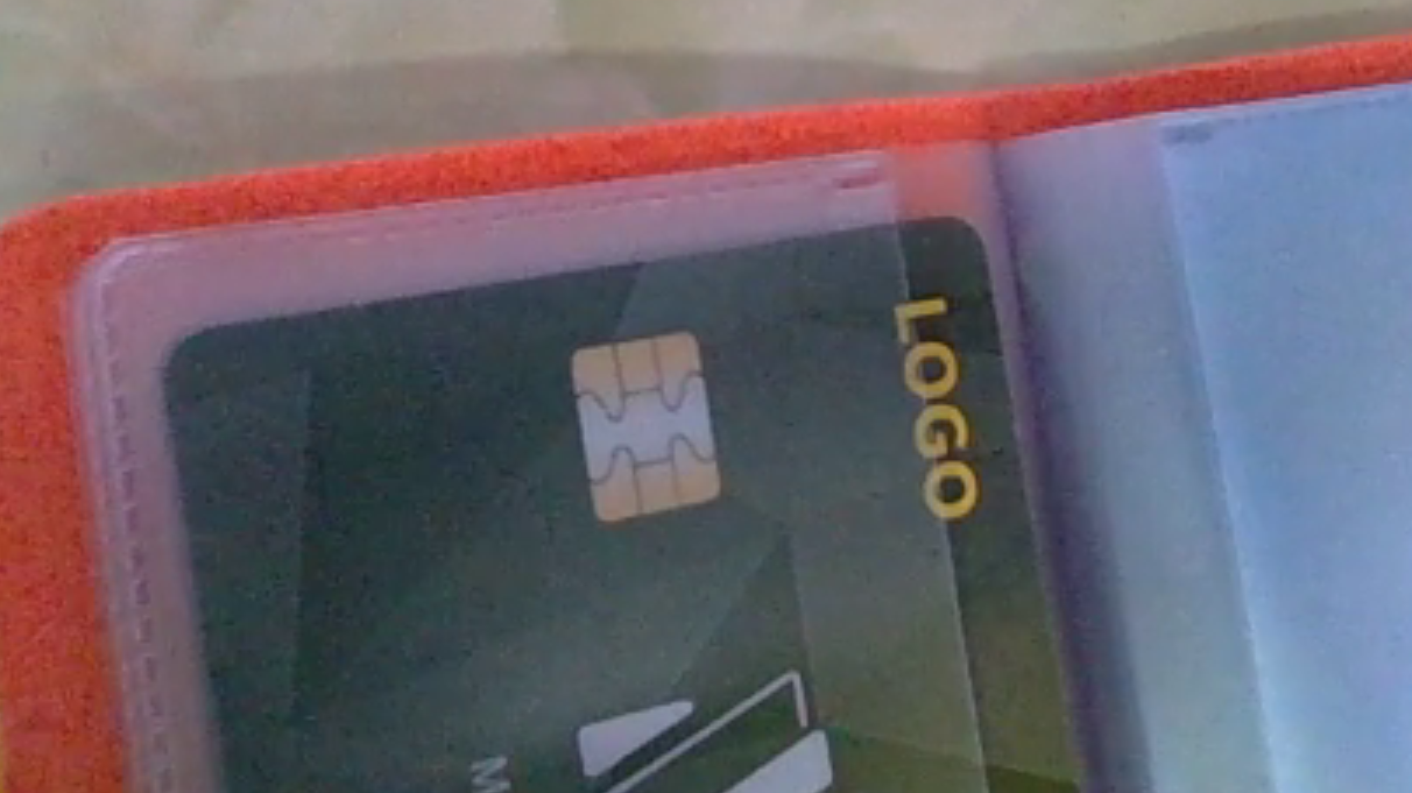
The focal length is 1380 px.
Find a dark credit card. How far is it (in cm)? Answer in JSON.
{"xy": [630, 627], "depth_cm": 8.6}
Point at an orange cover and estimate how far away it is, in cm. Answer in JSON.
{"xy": [33, 529], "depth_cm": 7.9}
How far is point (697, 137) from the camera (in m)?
0.104
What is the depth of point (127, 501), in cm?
7.8
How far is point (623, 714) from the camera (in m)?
0.086
